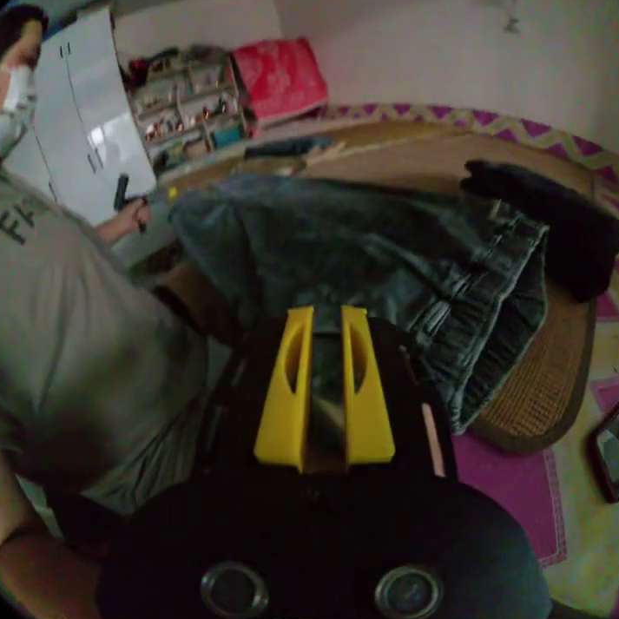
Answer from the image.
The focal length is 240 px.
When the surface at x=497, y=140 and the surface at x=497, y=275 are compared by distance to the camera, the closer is the surface at x=497, y=275.
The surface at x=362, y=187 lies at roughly 0.725 meters from the camera.
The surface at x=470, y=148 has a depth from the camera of 1.108 meters.
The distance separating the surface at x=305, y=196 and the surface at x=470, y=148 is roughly 1.239 meters.
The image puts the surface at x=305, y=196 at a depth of 0.740 meters.
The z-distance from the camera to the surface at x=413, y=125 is 1.831 meters.
